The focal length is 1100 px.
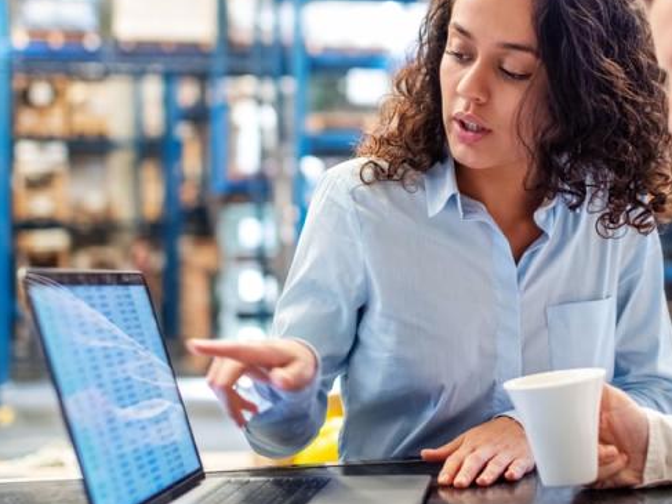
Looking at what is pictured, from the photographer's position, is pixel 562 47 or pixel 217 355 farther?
pixel 562 47

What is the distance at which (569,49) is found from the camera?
74.5 inches

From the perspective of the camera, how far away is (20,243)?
1138cm

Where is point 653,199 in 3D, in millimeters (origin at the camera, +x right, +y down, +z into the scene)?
(582, -96, 1994)

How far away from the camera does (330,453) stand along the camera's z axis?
2.80 meters

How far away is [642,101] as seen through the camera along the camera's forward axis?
6.61 feet

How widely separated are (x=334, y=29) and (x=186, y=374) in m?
3.51

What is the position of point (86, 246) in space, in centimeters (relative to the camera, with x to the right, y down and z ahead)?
(-290, -7, 1300)

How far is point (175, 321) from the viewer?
11.7 m

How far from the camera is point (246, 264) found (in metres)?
10.3

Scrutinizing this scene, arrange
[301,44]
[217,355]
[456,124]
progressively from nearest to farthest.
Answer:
[217,355], [456,124], [301,44]

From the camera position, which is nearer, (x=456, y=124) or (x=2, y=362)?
(x=456, y=124)

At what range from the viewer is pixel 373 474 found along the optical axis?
1.57 metres

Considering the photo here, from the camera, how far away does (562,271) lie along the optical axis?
6.24ft

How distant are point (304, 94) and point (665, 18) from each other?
5.00 m

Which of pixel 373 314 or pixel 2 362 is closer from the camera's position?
pixel 373 314

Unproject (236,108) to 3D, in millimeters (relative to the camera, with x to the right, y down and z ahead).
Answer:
(-871, -1263, 9706)

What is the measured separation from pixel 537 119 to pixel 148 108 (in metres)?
10.6

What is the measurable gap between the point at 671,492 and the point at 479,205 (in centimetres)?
66

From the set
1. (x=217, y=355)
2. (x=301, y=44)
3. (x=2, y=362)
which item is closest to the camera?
(x=217, y=355)

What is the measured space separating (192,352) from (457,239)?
0.69 meters

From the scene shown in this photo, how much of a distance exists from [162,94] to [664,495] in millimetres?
10768

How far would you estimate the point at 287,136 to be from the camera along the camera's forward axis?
688 cm
